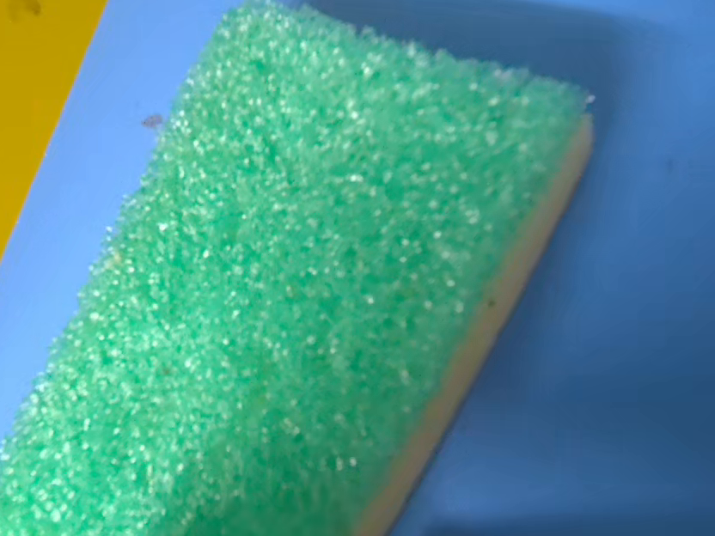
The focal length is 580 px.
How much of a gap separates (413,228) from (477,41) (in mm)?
45

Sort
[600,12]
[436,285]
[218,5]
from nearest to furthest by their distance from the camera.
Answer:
[436,285] < [600,12] < [218,5]

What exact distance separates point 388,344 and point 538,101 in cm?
4.0

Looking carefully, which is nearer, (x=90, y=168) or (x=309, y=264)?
(x=309, y=264)

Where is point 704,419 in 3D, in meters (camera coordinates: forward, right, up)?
(0.094, 0.047, -0.020)

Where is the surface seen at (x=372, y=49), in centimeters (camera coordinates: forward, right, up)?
(10.3, 0.2, 3.5)

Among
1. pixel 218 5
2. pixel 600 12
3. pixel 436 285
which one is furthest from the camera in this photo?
pixel 218 5

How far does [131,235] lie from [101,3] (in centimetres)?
8.0

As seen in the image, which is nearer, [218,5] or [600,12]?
[600,12]

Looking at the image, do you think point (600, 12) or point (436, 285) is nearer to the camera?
point (436, 285)

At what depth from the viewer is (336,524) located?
3.51 inches

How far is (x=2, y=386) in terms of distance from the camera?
0.447 ft

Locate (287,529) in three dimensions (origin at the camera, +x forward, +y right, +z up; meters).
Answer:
(0.090, -0.011, -0.038)

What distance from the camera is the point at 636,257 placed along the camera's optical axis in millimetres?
102

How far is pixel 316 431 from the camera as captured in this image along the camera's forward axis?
3.60 inches

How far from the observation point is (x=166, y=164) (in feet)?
0.363

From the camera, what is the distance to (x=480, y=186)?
0.092 m

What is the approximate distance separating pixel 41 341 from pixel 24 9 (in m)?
0.079

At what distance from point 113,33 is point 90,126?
26 mm

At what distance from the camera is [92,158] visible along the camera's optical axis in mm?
143

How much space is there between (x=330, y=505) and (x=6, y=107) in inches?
4.77

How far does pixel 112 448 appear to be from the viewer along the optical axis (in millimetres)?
100

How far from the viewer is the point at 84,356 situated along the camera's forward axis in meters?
0.107
